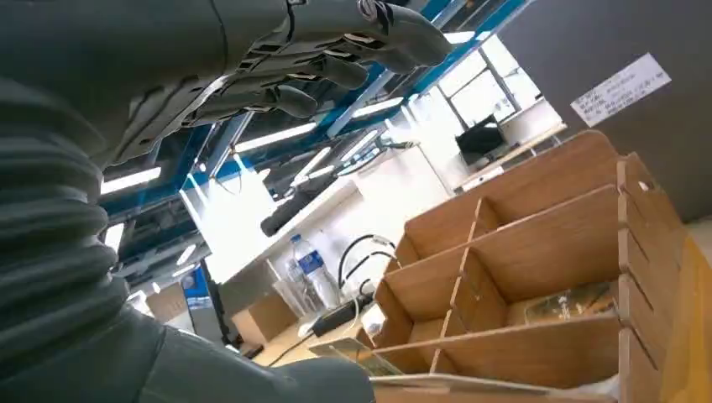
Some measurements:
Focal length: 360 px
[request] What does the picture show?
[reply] A tilted view of an office or lab, with a dark robotic hand at the upper left and a wooden organizer with compartments at the lower right.
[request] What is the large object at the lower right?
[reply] It is a wooden organizer divided into compartments.
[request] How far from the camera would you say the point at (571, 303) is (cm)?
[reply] 21.1 cm.
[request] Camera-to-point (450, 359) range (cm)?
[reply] 20.6 cm.
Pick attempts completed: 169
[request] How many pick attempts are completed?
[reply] 169 pick attempts have been completed.
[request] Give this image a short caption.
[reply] Robot hand near a wooden organizer
